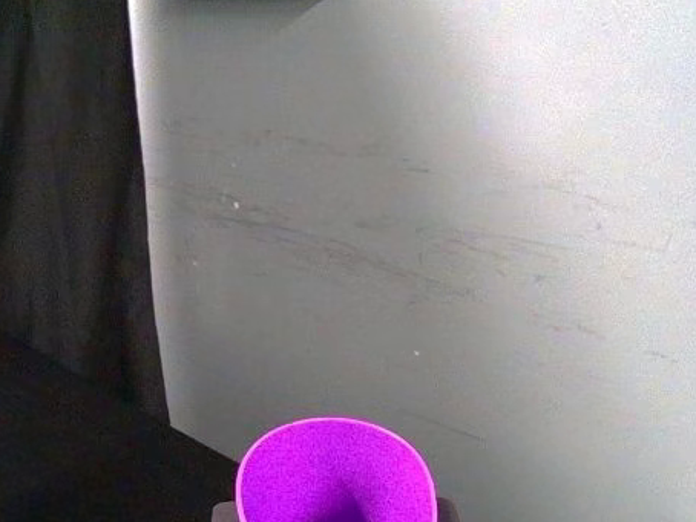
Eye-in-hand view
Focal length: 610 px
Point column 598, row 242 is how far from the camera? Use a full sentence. From where the picture was taken, point column 598, row 242 is about 658 mm away.
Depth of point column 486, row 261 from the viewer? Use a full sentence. From the viewpoint of this photo, point column 486, row 261 is 724 mm away.
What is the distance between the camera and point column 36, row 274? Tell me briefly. The camera depth at point column 36, row 274 is 908 mm.
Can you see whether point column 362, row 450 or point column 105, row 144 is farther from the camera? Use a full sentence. Depth comparison of point column 362, row 450 and point column 105, row 144: the farther is point column 105, row 144.
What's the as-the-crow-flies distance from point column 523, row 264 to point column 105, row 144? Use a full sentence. The estimated distance from point column 105, row 144 to point column 523, row 264 is 617 mm.
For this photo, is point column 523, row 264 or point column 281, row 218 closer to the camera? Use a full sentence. Between point column 523, row 264 and point column 281, row 218, the one that comes first in depth is point column 523, row 264.
